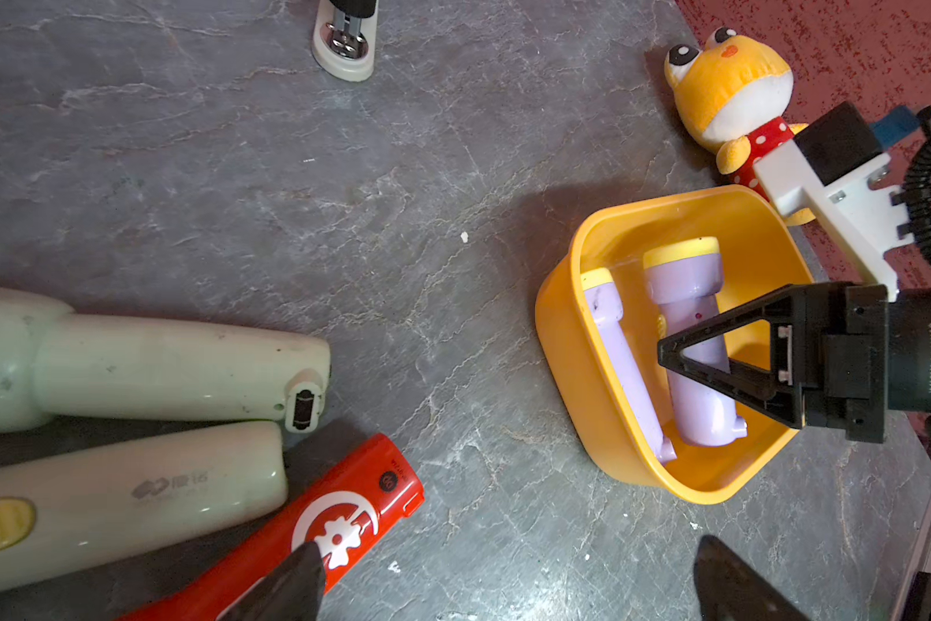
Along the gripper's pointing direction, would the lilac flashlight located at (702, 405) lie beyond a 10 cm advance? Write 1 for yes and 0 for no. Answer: 1
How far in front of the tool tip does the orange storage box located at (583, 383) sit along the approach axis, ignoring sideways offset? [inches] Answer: 4.8
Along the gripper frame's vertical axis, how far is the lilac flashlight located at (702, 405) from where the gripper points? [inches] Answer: down 2.2
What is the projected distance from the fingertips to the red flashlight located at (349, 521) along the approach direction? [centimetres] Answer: 4.5
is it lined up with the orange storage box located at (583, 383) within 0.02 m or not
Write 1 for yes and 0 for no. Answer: 0
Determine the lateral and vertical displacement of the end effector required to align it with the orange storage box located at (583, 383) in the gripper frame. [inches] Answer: right 1.7; down 1.3
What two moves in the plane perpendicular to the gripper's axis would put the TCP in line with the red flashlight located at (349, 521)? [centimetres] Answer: left 6.4; down 4.3
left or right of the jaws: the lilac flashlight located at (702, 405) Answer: right
